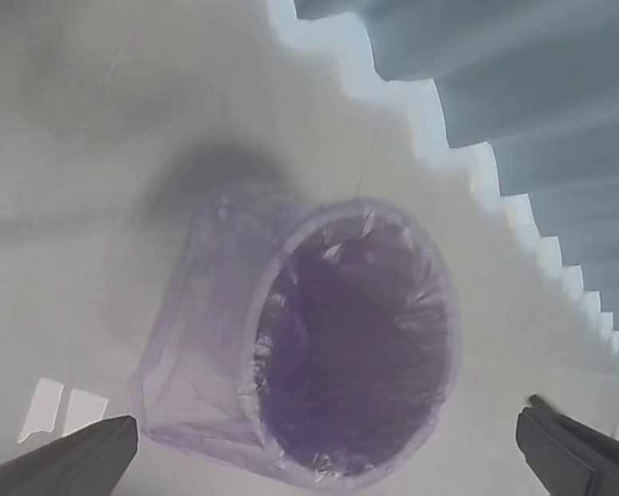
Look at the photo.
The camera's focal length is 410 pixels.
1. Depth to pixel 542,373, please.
39.3 inches
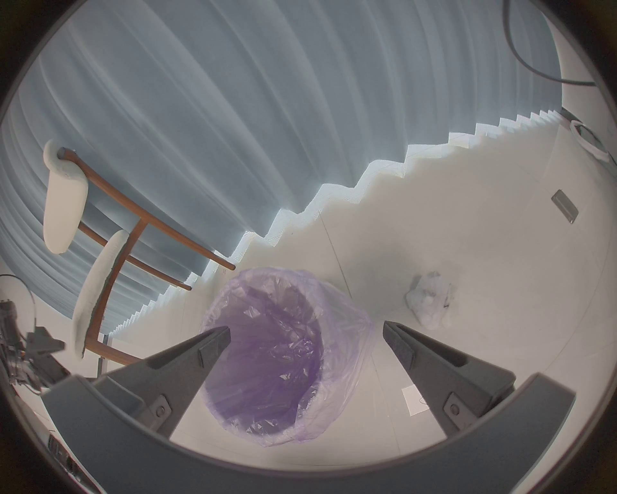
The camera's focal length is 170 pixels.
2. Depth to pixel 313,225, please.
22.4 inches
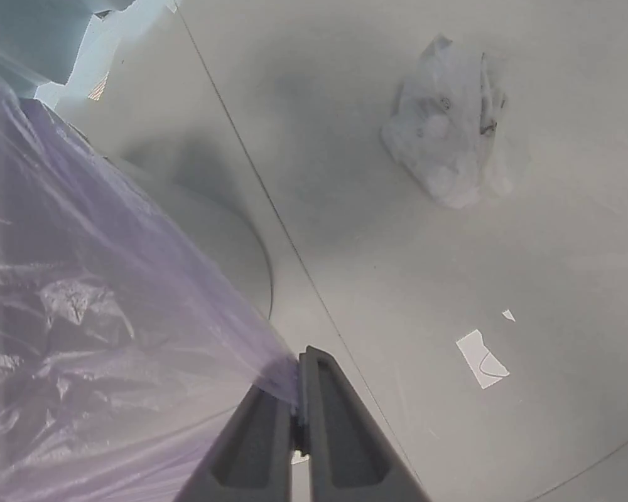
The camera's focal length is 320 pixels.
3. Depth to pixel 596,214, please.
7.7 inches
